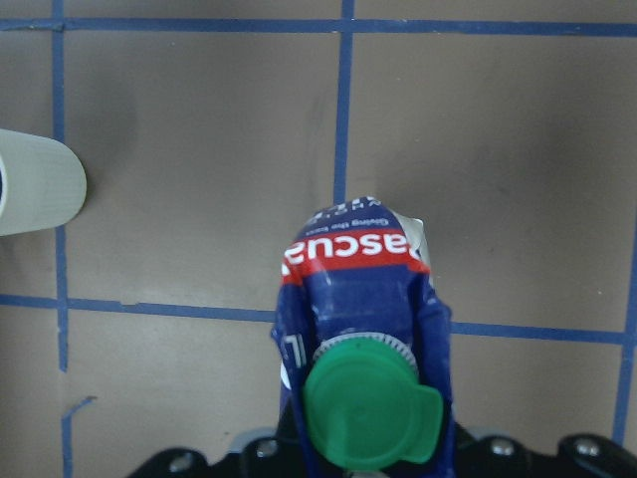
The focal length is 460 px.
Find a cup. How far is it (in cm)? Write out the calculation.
Location: (43, 178)
Opposite edges: (43, 137), (43, 228)
Size in pixels = 228 − 137 = 91 px
Physical size ≈ 7.1 cm
Depth = focal length × physical size / size in pixels = 460 × 7.1 / 91 = 35.9 cm
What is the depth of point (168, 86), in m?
0.380
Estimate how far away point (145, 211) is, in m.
0.395
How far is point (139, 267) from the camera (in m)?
0.401
